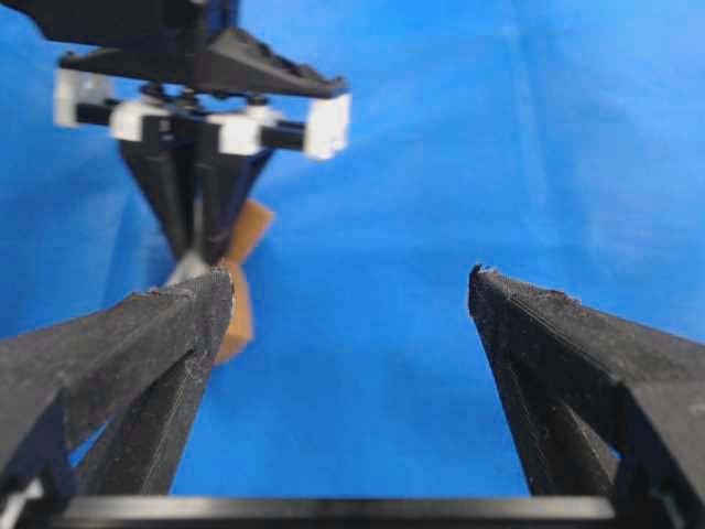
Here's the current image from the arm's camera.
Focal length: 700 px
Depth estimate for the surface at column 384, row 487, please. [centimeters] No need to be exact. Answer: 34 centimeters
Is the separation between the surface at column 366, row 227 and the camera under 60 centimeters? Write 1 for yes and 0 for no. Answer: 1
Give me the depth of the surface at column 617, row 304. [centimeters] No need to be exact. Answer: 38 centimeters
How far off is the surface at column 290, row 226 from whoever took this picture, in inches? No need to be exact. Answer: 17 inches
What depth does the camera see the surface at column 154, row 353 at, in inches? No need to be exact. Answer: 5 inches
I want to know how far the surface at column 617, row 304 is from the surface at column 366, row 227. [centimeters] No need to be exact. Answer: 15 centimeters
